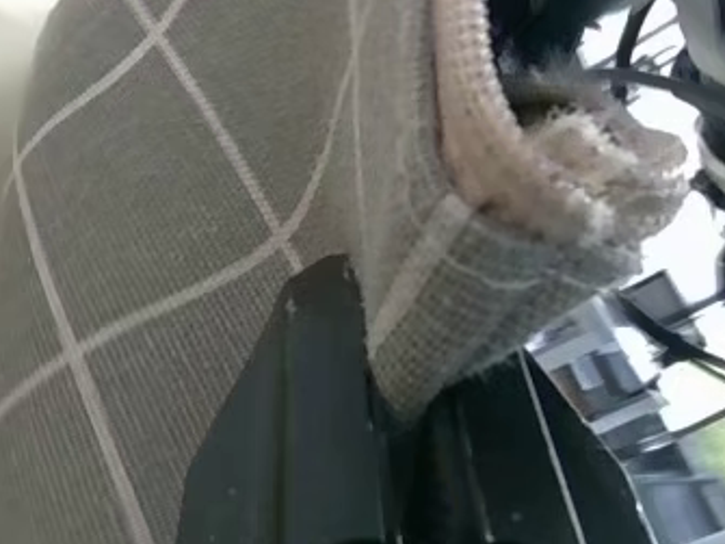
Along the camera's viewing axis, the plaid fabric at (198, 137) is 12.1 cm out.
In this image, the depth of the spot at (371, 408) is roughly 6.6 cm.
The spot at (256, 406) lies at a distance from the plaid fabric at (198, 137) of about 6.5 cm.
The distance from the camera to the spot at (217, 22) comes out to 12.5 cm.
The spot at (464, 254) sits 6.2 cm from the camera.
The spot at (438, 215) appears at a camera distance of 6.2 cm.
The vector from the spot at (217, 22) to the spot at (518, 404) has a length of 8.2 cm.
